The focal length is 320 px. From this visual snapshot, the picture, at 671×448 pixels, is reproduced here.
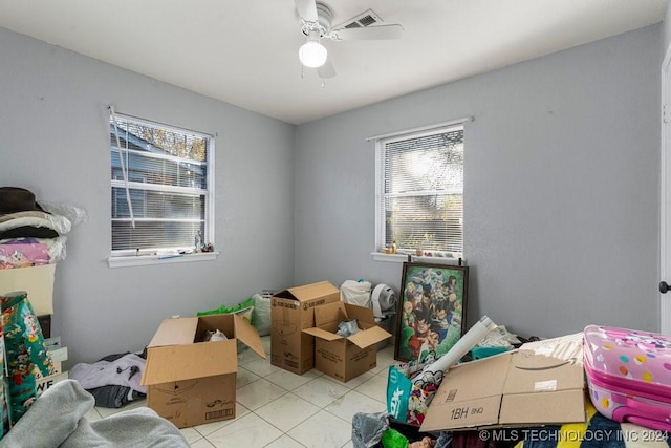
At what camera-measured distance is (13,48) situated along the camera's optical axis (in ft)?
7.60

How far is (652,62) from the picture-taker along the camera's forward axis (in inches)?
84.5

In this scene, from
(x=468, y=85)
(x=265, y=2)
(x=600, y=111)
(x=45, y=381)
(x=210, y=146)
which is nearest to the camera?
(x=45, y=381)

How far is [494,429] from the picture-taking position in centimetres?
102

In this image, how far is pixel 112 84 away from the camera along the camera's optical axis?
2.78m

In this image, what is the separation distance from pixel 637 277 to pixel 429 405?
6.32ft

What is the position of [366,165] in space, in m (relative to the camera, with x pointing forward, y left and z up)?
(3.68, -0.36, 0.68)

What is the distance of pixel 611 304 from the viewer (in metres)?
2.29

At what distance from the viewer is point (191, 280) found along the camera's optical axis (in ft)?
10.9

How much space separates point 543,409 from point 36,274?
2.98 m

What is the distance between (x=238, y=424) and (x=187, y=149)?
265 centimetres

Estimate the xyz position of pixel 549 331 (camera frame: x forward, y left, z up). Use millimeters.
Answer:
(2529, -1698, -847)

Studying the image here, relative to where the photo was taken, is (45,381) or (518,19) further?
(518,19)

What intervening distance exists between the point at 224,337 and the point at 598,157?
10.3 feet

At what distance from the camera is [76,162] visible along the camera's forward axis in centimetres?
261

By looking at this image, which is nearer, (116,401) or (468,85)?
(116,401)

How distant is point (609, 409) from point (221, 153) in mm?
3623

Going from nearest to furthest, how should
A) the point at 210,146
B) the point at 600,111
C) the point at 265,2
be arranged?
1. the point at 265,2
2. the point at 600,111
3. the point at 210,146

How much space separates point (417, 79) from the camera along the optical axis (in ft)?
9.87

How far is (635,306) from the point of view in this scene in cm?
221

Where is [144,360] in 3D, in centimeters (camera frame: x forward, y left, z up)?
(266, 159, -114)

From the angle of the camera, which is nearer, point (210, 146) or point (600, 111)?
point (600, 111)

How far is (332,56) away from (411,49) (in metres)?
0.63
